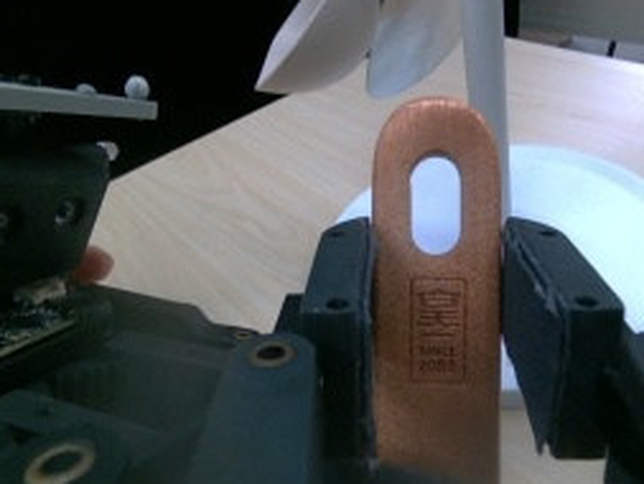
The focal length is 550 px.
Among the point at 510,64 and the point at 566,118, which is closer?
the point at 566,118

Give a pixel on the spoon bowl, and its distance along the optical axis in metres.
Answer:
(342,14), 0.218 metres

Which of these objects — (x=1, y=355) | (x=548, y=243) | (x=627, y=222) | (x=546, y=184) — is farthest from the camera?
(x=546, y=184)

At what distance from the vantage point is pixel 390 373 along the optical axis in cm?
9.3

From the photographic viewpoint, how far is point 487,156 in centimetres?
9.8

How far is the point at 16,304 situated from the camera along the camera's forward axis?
13.9cm

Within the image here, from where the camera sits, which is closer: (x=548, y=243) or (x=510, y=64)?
(x=548, y=243)

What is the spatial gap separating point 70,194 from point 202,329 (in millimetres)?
47

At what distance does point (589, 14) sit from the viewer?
141.7 centimetres

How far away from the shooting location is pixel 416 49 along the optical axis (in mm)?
274

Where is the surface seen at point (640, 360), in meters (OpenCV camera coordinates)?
(0.037, 0.014, 0.060)

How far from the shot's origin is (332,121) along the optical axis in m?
0.50

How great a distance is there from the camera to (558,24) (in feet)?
4.94

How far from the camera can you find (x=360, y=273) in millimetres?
80

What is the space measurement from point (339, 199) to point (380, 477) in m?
0.33

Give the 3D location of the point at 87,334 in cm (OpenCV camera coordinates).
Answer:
(-5.6, 2.2, 14.0)

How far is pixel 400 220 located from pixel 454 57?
0.50 meters
